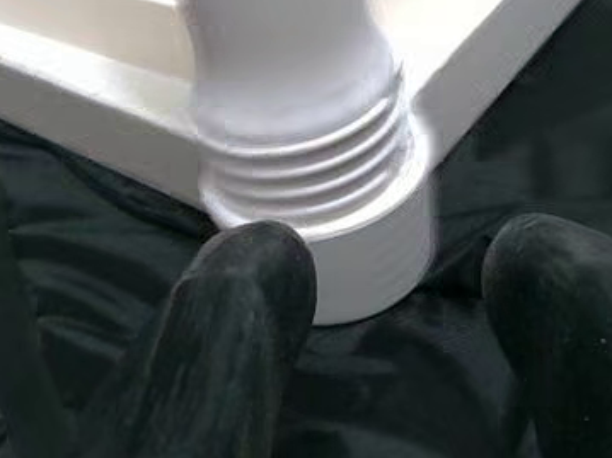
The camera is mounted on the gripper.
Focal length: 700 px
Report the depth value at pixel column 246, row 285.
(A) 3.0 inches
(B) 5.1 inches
A
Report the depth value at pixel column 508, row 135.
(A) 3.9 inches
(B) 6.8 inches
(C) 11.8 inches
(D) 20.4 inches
B
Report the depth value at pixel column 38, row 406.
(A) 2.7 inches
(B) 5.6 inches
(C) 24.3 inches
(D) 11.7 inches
B
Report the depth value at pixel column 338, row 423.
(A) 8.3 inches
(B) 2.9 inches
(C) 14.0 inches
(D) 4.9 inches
D
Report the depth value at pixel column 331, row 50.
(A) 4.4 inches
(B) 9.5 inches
A
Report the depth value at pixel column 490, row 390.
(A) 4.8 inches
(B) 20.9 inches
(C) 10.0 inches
A
